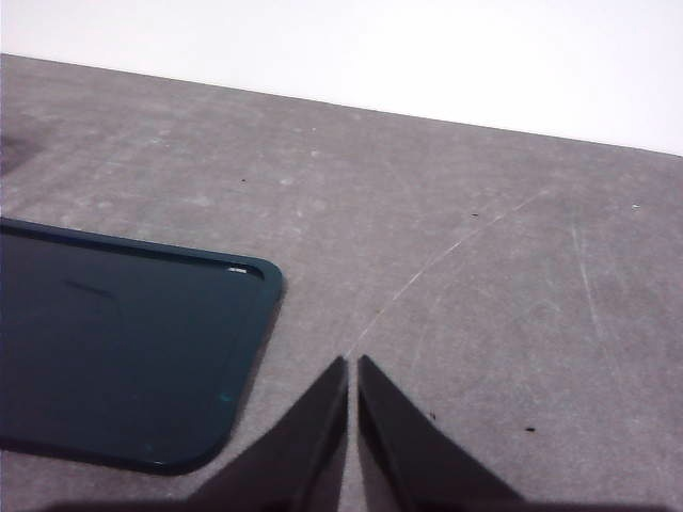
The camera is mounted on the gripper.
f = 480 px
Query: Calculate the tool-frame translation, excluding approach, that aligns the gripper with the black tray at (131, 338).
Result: Left 12.4cm, down 7.1cm.
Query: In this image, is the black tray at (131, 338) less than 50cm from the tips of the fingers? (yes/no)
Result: Yes.
